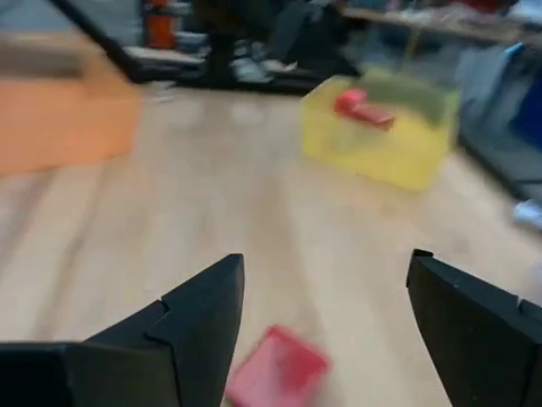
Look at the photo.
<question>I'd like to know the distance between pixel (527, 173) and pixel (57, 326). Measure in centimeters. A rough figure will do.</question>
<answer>around 292 cm</answer>
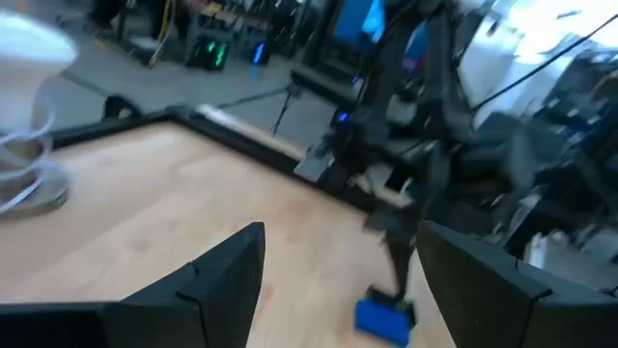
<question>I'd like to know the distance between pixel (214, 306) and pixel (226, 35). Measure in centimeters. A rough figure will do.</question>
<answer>around 524 cm</answer>
